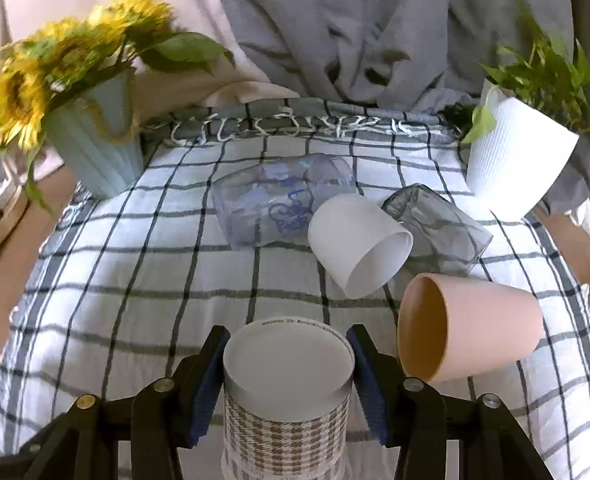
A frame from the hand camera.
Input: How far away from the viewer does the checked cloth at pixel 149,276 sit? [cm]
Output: About 23.7 centimetres
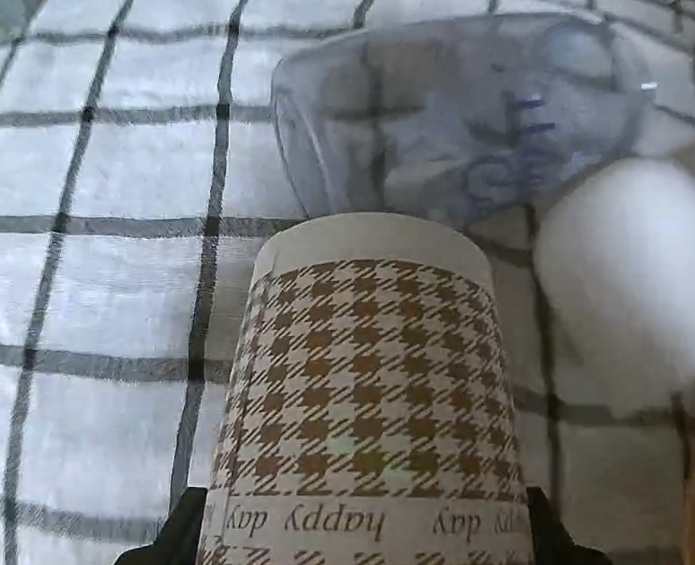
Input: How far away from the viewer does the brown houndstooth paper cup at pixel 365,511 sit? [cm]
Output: About 6.8 centimetres
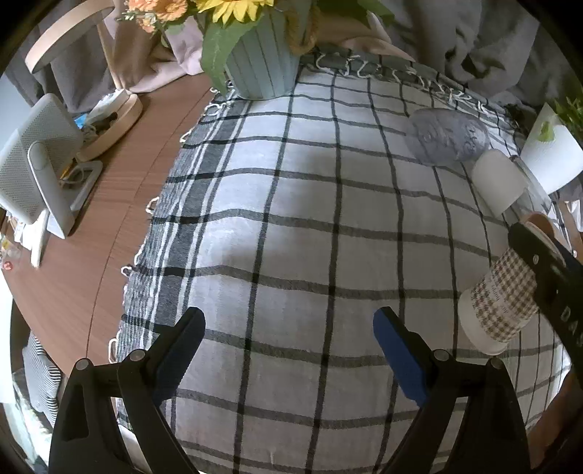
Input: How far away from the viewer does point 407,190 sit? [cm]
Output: About 20.4 centimetres
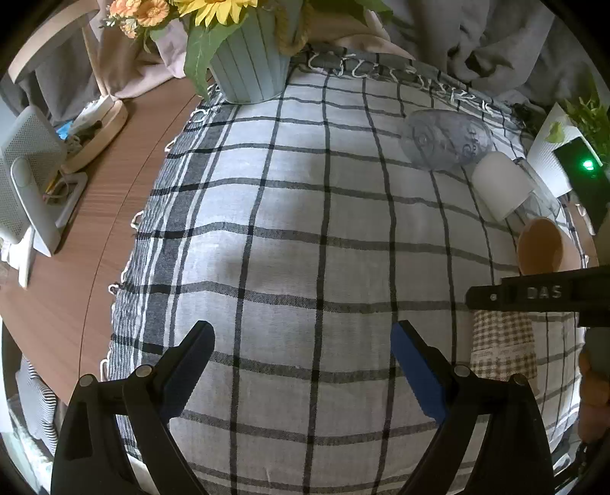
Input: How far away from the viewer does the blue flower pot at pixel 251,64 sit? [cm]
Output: About 20.3 centimetres
